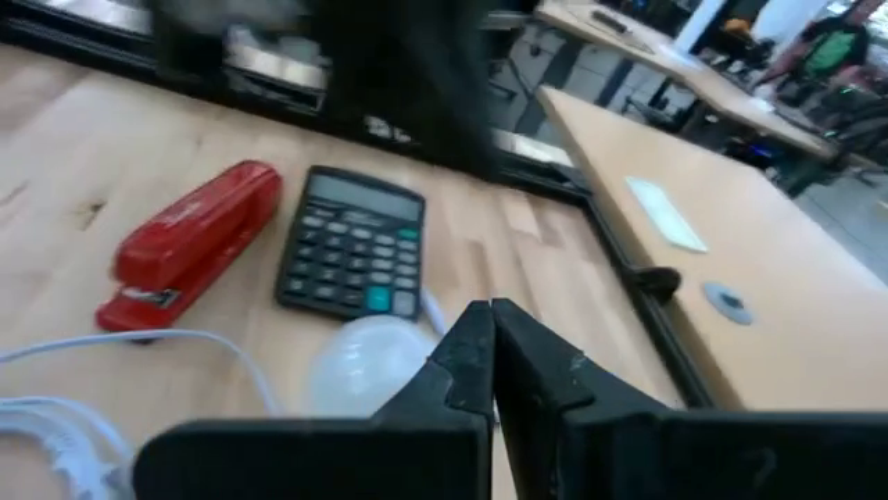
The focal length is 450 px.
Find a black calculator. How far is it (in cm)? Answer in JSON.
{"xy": [350, 275], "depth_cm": 37.4}
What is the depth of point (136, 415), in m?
0.258
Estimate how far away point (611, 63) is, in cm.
335.9
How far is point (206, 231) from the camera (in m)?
0.310
